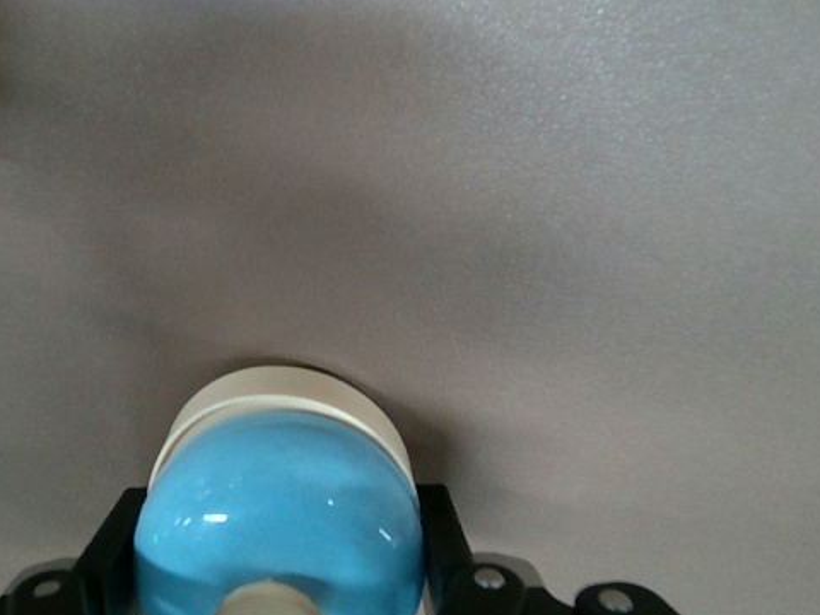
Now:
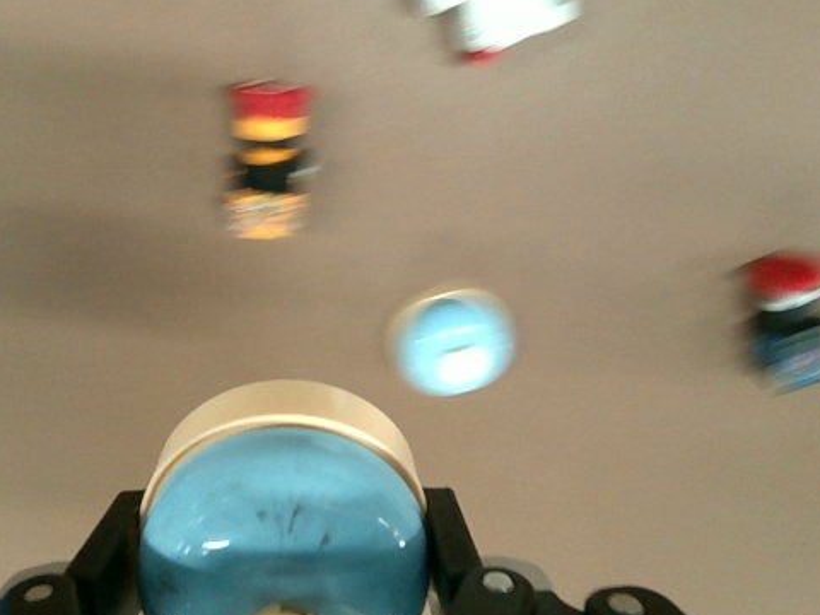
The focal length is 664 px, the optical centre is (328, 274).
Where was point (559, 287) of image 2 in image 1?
[598, 422]
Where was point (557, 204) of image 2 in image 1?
[642, 192]
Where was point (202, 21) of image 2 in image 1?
out of view
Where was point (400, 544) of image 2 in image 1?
moved
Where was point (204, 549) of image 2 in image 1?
moved
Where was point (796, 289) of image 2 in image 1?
out of view
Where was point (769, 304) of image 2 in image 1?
out of view
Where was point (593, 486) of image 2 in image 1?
out of view
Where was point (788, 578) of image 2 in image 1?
out of view
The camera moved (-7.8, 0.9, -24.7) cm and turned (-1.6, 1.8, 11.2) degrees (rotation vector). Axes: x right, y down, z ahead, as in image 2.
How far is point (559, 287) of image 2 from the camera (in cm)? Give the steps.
Same point in image 1: (598, 422)
Lens distortion: small
Without the rotation = (598, 422) rotated by (1.6, -1.8, -11.2) degrees = (594, 349)
Parallax in y = 349 - 287 = 62 px
Pixels from centre = 349 - 274 = 75 px
Depth = (focal length * move down - pixels from centre * move ahead) / parallax = (664 * 0.9 - 75 * (-24.7)) / 62 = (597.6 - (-1852.5)) / 62 = 2450.1 / 62 = 39.5 cm
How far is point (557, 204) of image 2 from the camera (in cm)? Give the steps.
Same point in image 1: (642, 192)
Lens distortion: small
Without the rotation = (642, 192) rotated by (1.6, -1.8, -11.2) degrees = (595, 117)
Parallax in y = 117 - 204 = -87 px
Pixels from centre = 117 - 274 = -157 px
Depth = (focal length * move down - pixels from centre * move ahead) / parallax = (664 * 0.9 - (-157) * (-24.7)) / (-87) = (597.6 - 3877.9) / (-87) = -3280.3 / (-87) = 37.7 cm
